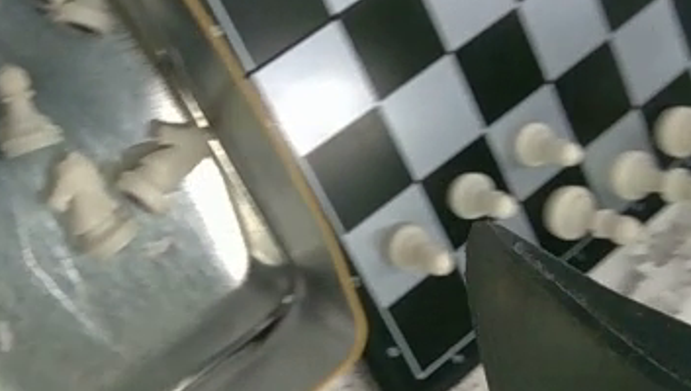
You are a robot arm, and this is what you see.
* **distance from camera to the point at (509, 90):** 12in.
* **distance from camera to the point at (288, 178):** 9in.
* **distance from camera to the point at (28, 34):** 9in.
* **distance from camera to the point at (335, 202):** 11in.
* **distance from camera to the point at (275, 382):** 10in.
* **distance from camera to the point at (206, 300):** 11in.
